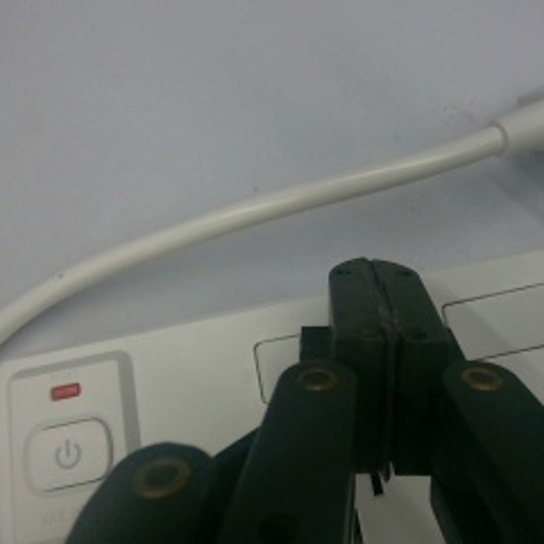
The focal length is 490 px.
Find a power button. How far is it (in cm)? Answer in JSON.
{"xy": [66, 461], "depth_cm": 10.7}
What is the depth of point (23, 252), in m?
0.148
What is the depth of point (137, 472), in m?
0.057
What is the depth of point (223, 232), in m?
0.123
